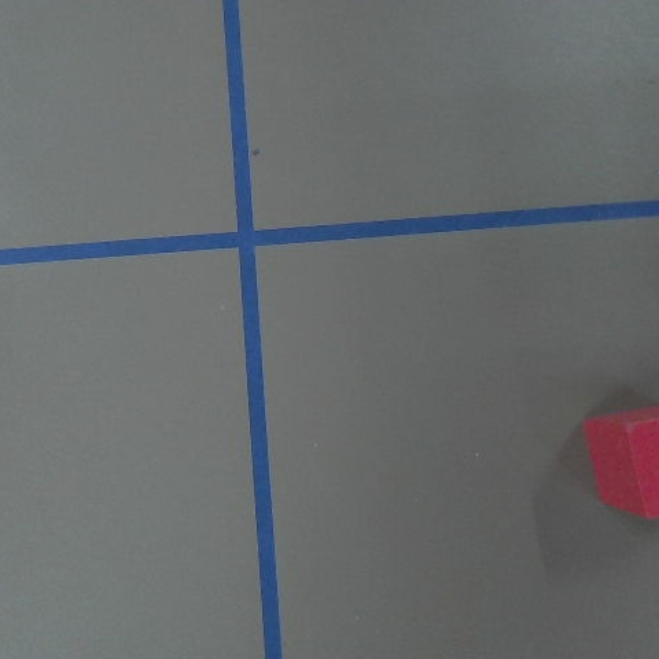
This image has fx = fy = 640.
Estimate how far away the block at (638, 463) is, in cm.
35.9
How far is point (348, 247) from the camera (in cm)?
40.6
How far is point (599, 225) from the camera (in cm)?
40.0
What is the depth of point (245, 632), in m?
0.388
